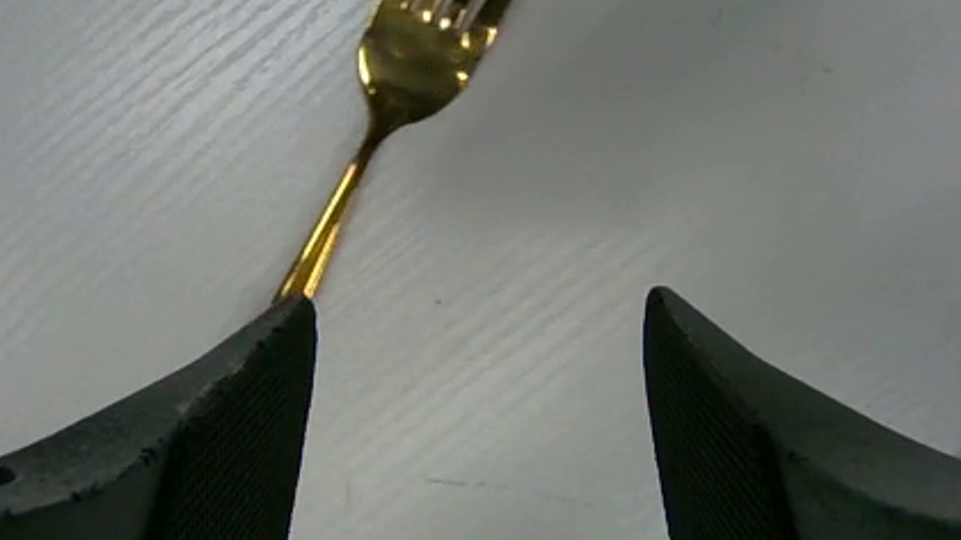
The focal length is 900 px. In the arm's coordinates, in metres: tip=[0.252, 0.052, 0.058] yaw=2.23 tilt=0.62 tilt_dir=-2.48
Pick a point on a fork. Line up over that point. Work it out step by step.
Fork: pixel (426, 51)
Spot straight below the gripper: (476, 217)
Gap right in the picture ≈ -0.010 m
Gap up in the picture ≈ 0.037 m
Picture right, in the arm's axes = (cos(yaw), sin(yaw)) = (cos(2.23), sin(2.23)) = (-0.612, 0.790)
Picture up, in the arm's axes = (-sin(yaw), cos(yaw)) = (-0.790, -0.612)
Move = gap right × picture right + gap up × picture up = -0.010 × (-0.612, 0.790) + 0.037 × (-0.790, -0.612) = (-0.023, -0.031) m
Goal = tip + move = (0.252, 0.052) + (-0.023, -0.031) = (0.229, 0.021) m
Distance to move = √((-0.023)² + (-0.031)²) = 0.039 m
Already lined up (within 0.02 m)? 0.039 ≥ 0.02, so no
